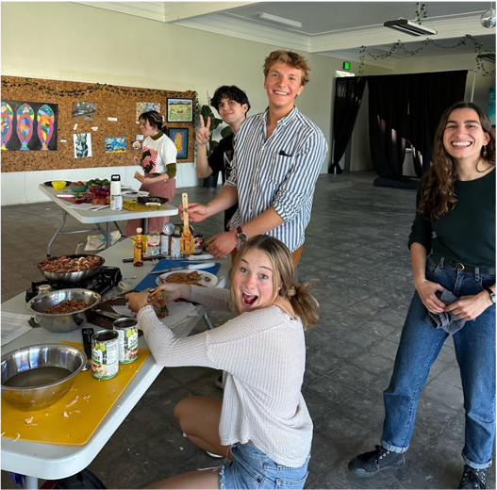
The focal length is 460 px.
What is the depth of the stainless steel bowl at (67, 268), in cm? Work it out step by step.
Edge pixels: (38, 268), (105, 261)
True span ≈ 25.4 cm
Span in pixels = √((105 - 38)² + (268 - 261)²) = 67 px
Distance from the camera = focal length · true span / span in pixels = 460 · 25.4 / 67 = 174.4 cm
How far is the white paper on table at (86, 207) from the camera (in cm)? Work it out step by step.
Edge pixels: (70, 204), (108, 207)
True span ≈ 29.4 cm
Span in pixels = √((108 - 70)² + (207 - 204)²) = 38 px
Distance from the camera = focal length · true span / span in pixels = 460 · 29.4 / 38 = 355.9 cm
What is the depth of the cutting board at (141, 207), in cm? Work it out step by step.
Edge pixels: (122, 205), (162, 205)
True span ≈ 31.2 cm
Span in pixels = 162 - 122 = 40 px
Distance from the camera = focal length · true span / span in pixels = 460 · 31.2 / 40 = 358.8 cm
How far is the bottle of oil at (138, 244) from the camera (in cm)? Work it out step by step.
Edge pixels: (137, 227), (138, 266)
True span ≈ 18.7 cm
Span in pixels = √((138 - 137)² + (266 - 227)²) = 39 px
Distance from the camera = focal length · true span / span in pixels = 460 · 18.7 / 39 = 220.6 cm
